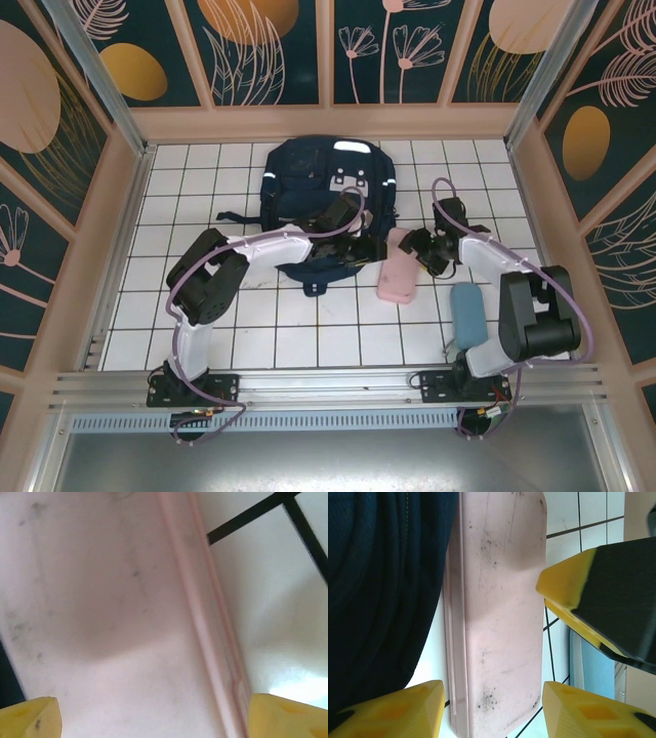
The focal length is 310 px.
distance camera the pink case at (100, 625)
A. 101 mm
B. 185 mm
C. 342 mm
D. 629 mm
A
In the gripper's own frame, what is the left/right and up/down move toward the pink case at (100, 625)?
17 mm to the left, 19 mm up
